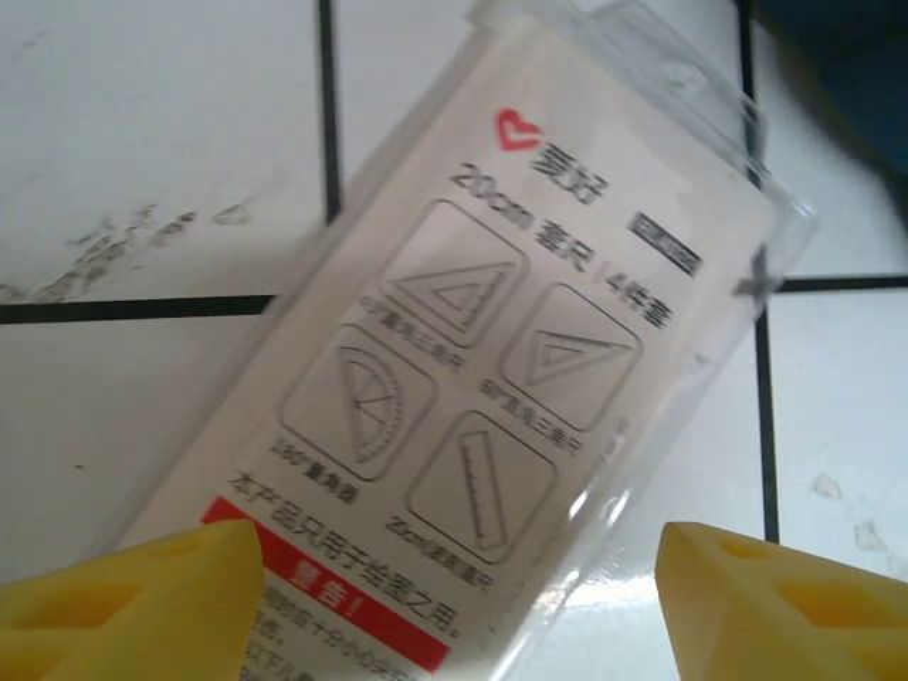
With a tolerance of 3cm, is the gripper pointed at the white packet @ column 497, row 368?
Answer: Yes.
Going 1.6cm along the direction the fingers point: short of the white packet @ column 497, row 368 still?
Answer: Yes.
